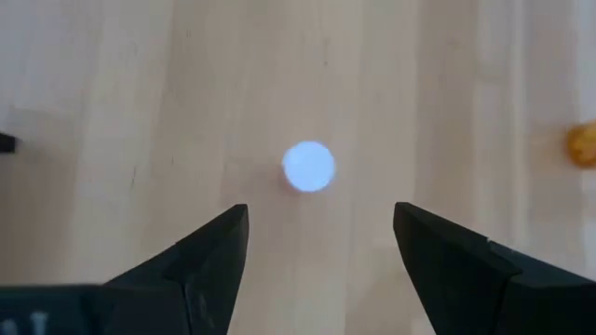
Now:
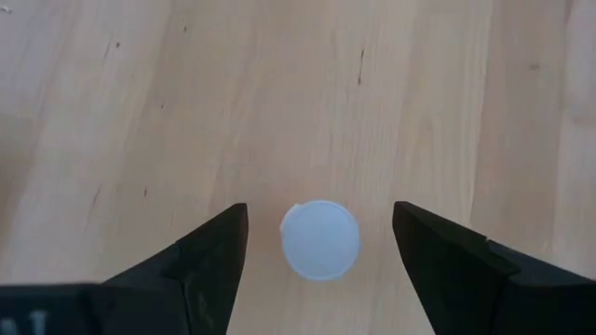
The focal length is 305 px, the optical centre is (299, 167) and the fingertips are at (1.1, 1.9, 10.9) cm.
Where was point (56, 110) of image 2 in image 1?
[93, 106]
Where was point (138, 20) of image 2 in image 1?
[148, 25]
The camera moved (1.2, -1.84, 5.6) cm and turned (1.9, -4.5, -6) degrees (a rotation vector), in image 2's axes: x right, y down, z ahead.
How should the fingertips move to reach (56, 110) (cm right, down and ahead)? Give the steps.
Match in image 1: (93, 106)
Lens distortion: small
With the camera's turn undone = (93, 106) rotated by (-1.9, 4.5, 6) degrees = (134, 100)
Disparity in x = 134 − 56 = 78 px
Pixels from centre = 134 − 299 = -165 px
Depth = (focal length × move right − pixels from centre × move ahead) ÷ disparity = (305 × 1.2 − (-165) × 5.6) ÷ 78 = (366 − (-924)) ÷ 78 = 1290 ÷ 78 = 16.5 cm
Right of the camera ≈ -13.3 cm
Down from the camera ≈ -3.2 cm
Offset = (right, down, depth) − fingertips = (-13.3, -3.2, 16.5) − (1.1, 1.9, 10.9) = (-14.4, -5.1, 5.6) cm
Between the fingers? no
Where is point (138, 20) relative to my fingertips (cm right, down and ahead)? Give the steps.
Match in image 1: (148, 25)
Lens distortion: small
With the camera's turn undone = (148, 25) rotated by (-1.9, 4.5, 6) degrees = (193, 28)
Disparity in x = 193 − 138 = 55 px
Pixels from centre = 193 − 299 = -106 px
Depth = (focal length × move right − pixels from centre × move ahead) ÷ disparity = (305 × 1.2 − (-106) × 5.6) ÷ 55 = (366 − (-593.6)) ÷ 55 = 959.6 ÷ 55 = 17.4 cm
Right of the camera ≈ -9.3 cm
Down from the camera ≈ -8.6 cm
Offset = (right, down, depth) − fingertips = (-9.3, -8.6, 17.4) − (1.1, 1.9, 10.9) = (-10.4, -10.5, 6.5) cm
Between the fingers? no
